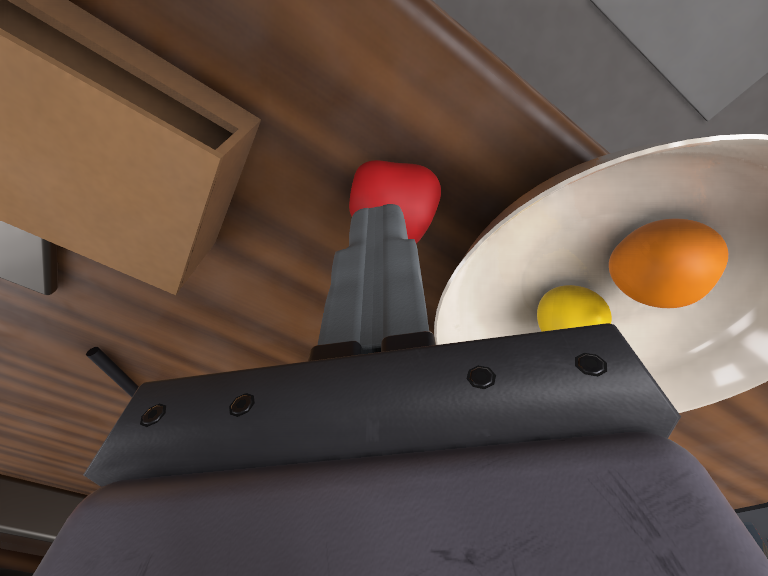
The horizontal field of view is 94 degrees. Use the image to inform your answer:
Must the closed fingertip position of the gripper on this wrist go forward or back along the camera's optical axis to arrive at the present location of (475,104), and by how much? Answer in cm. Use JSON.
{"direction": "forward", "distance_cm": 3.2}

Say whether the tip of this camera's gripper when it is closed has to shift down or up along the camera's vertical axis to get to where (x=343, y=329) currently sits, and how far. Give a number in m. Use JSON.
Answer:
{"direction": "down", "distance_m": 0.032}

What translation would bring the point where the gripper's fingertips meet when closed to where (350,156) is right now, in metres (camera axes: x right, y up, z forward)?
(-0.019, 0.054, 0.056)

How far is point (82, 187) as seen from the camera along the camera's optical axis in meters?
0.17

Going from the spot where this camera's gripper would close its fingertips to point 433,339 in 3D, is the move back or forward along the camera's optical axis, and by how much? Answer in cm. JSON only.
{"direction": "back", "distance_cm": 7.1}

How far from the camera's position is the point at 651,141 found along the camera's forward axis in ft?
3.01

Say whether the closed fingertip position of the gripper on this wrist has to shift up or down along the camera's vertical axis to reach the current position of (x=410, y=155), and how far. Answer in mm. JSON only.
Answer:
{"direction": "up", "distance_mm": 54}

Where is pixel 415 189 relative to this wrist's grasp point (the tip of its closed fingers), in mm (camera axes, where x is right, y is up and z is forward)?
(17, 28, 31)

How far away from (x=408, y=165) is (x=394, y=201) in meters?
0.03

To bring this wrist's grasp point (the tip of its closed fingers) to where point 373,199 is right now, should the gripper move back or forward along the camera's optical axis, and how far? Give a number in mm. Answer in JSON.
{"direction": "forward", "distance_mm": 29}

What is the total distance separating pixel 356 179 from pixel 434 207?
1.70 inches

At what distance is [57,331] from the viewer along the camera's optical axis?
345mm

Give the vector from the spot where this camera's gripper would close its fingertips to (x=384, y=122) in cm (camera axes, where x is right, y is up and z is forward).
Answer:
(0.1, 6.7, 4.2)

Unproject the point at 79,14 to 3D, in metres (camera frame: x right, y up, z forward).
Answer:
(-0.141, 0.127, 0.166)

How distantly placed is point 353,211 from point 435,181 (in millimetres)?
46

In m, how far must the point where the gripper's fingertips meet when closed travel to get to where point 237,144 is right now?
0.09

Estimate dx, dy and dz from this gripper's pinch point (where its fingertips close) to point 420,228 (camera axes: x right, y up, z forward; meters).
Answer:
(0.020, 0.009, 0.036)

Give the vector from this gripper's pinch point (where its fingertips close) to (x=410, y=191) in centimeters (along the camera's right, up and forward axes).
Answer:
(1.4, 2.7, 3.0)

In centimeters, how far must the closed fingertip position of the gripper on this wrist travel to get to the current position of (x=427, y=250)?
10.1

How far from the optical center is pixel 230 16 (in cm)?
16.7
